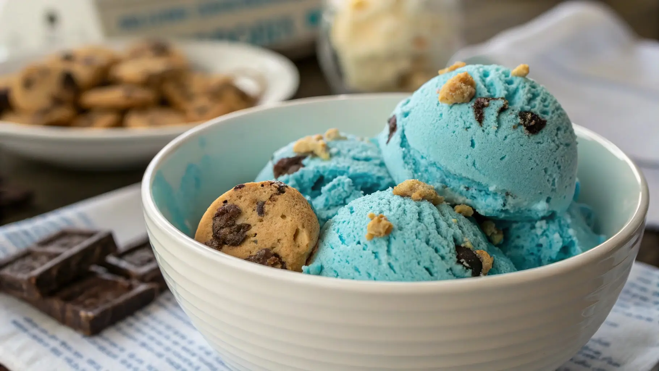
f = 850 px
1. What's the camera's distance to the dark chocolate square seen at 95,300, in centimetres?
Approximately 28.5cm.
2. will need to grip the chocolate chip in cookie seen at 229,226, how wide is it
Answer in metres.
About 0.011m, judging by the image.
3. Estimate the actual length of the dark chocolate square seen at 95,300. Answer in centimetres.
4.9cm.
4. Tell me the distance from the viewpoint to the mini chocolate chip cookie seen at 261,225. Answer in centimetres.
It's roughly 23.7cm from the lens.
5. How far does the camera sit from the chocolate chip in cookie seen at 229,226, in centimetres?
The camera is 23.8cm from the chocolate chip in cookie seen at 229,226.
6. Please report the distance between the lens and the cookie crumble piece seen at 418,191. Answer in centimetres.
23.9cm from the camera.
